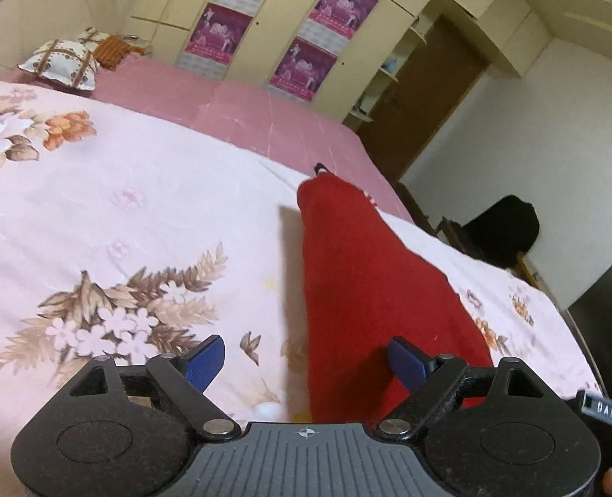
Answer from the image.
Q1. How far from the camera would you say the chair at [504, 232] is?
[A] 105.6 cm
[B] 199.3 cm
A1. B

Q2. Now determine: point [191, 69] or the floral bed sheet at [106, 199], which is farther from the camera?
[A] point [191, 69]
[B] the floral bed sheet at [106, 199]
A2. A

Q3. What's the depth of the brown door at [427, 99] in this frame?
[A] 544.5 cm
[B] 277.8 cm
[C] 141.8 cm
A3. B

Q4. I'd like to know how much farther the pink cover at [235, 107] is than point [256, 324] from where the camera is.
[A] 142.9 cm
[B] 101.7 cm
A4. B

